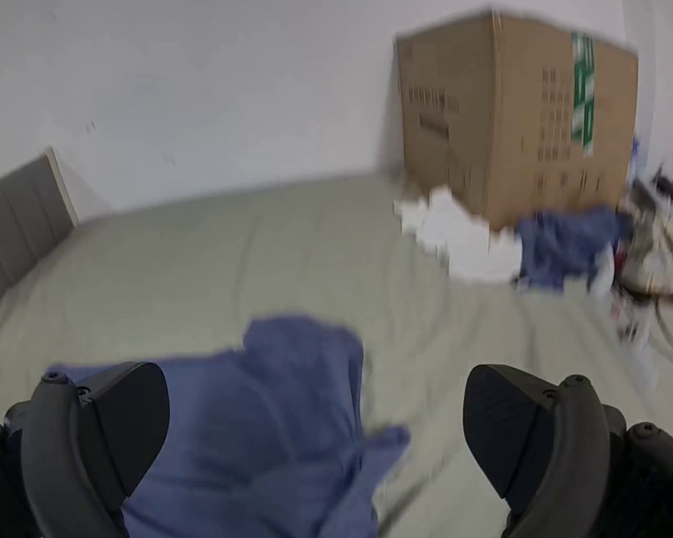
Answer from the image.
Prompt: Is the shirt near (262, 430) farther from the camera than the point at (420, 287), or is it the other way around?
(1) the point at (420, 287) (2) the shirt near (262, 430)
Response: 1

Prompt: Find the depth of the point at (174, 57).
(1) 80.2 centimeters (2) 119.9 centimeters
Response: 1

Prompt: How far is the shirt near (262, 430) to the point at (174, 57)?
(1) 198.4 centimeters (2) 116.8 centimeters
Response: 2

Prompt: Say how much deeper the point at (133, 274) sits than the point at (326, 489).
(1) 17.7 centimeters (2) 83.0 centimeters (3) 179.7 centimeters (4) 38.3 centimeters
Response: 4

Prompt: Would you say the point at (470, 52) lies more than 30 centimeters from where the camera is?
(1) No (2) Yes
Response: 2

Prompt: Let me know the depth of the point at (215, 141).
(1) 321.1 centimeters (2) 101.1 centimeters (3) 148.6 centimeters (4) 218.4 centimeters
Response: 2

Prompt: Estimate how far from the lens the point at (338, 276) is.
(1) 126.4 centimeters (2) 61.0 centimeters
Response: 2

